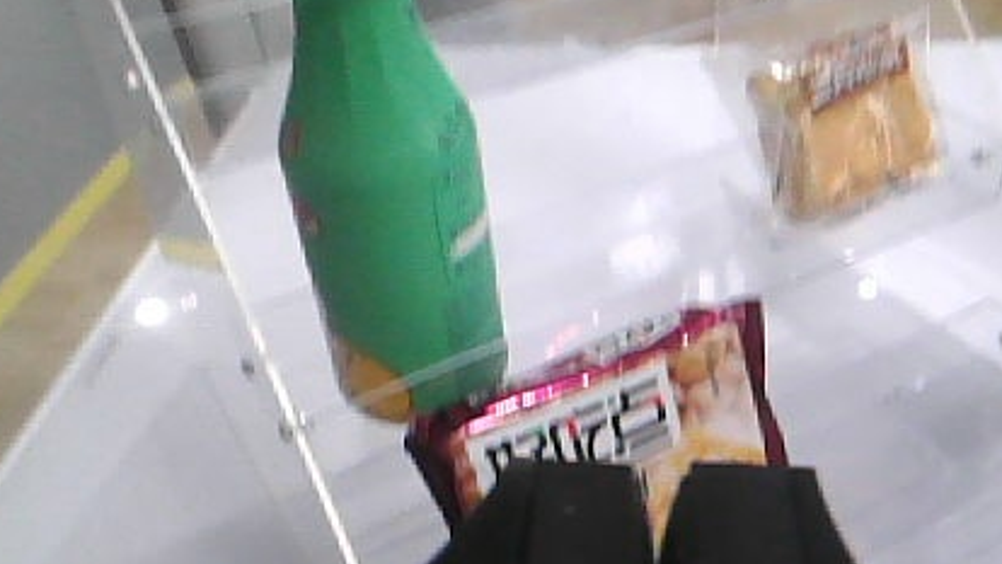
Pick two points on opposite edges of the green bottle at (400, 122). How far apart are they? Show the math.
Actual size: about 6.2 cm
Edge pixels: (279, 153), (467, 106)
Apparent size = sqrt((467 - 279)^2 + (153 - 106)^2) = 194 px
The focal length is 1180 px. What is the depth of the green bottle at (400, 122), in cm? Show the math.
Depth = focal length * actual size / apparent size = 1180 * 6.2 / 194 = 37.7 cm
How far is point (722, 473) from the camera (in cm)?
11.2
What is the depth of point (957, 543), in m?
0.520
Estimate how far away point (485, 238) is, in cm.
42.2
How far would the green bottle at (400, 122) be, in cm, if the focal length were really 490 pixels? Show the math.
Depth = focal length * actual size / apparent size = 490 * 6.2 / 194 = 15.7 cm
